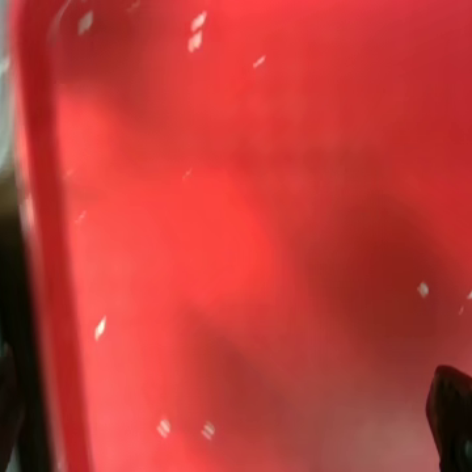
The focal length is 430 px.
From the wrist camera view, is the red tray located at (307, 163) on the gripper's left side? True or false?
false
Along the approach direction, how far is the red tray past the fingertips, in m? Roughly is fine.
approx. 0.14 meters
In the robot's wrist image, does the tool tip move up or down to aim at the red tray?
up
